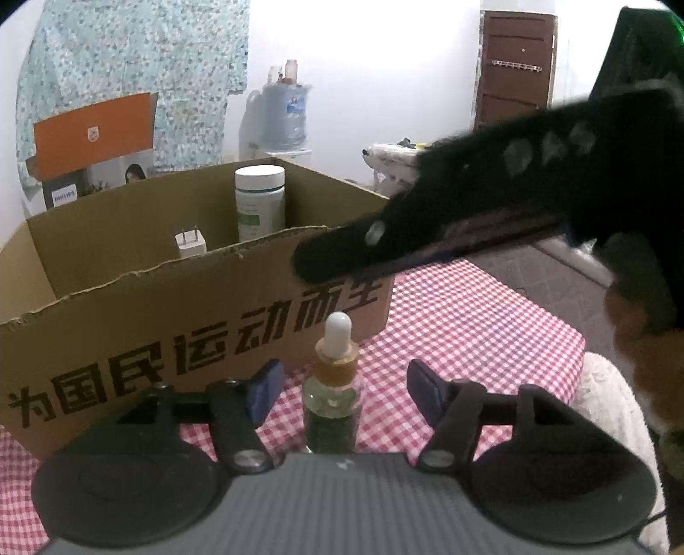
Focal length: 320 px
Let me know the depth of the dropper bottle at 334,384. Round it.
0.14 meters.
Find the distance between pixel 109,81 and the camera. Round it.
1.03 meters.
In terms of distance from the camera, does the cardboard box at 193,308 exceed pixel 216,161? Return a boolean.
False
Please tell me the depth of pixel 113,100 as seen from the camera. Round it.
0.71 meters.
